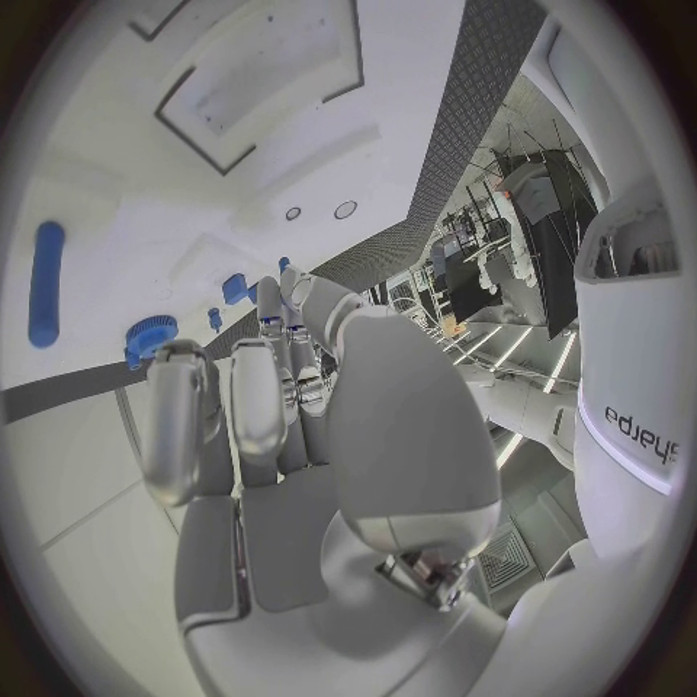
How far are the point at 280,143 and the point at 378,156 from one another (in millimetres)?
77

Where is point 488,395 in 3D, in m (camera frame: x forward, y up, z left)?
(0.380, -0.090, -0.344)

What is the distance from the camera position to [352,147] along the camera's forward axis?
101mm

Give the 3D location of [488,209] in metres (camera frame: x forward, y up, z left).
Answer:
(2.095, 1.608, -2.126)

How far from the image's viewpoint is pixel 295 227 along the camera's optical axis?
0.503 ft

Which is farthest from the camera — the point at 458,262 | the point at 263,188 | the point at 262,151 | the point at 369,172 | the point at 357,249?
the point at 458,262

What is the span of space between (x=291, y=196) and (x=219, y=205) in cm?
4.8

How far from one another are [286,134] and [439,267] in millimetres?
2243

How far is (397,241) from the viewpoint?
0.329 meters

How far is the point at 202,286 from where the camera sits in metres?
0.151

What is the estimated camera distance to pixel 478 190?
190.1 cm

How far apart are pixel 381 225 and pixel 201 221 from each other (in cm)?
20.9

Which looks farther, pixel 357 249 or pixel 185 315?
pixel 357 249

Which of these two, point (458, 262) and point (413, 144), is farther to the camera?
point (458, 262)

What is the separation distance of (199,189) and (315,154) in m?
0.068

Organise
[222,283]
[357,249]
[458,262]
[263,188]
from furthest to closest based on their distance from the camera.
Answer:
[458,262] > [357,249] > [222,283] > [263,188]

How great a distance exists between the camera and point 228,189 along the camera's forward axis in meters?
0.087

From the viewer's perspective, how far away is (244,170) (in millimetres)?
82

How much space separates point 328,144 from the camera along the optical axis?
9.2cm

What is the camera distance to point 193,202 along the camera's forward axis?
0.261ft

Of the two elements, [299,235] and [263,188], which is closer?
[263,188]

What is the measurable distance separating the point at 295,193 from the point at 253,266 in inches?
3.11

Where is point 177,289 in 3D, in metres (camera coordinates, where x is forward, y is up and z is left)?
(0.133, 0.041, 0.143)
